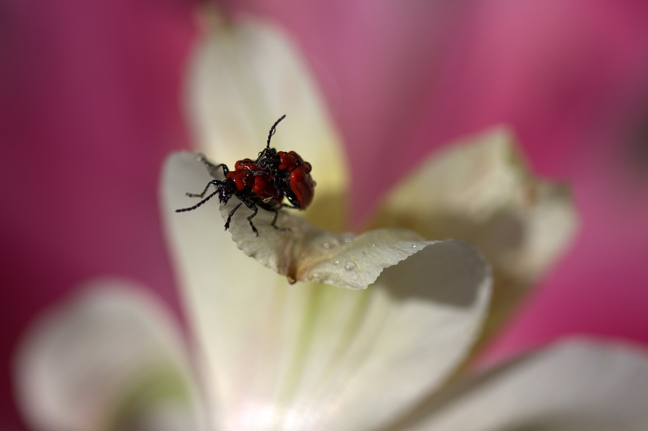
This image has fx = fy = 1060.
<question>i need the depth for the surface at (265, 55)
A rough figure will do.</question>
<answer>about 97 millimetres</answer>
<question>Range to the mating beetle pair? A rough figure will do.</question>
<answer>about 78 millimetres</answer>
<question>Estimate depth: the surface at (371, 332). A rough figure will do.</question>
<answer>about 86 millimetres</answer>
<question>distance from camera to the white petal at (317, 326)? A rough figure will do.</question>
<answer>about 86 millimetres</answer>
